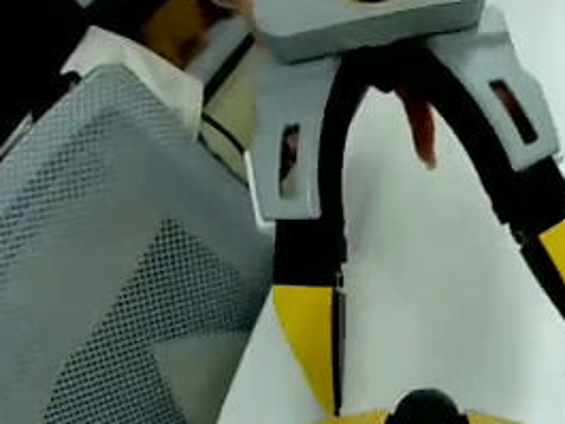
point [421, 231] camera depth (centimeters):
26.0
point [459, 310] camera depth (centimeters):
22.5
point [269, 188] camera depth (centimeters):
15.3
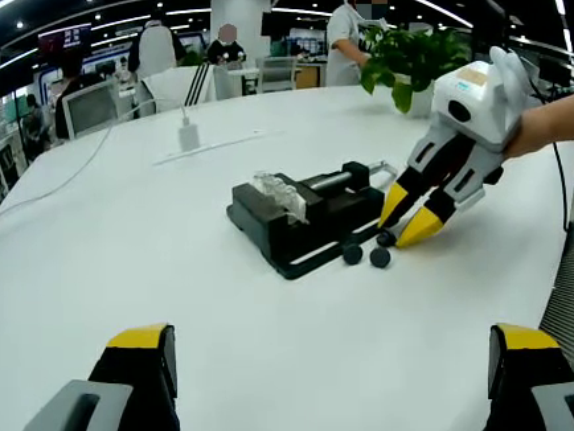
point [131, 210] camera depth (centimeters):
34.4
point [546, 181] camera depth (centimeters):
36.7
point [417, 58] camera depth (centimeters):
61.6
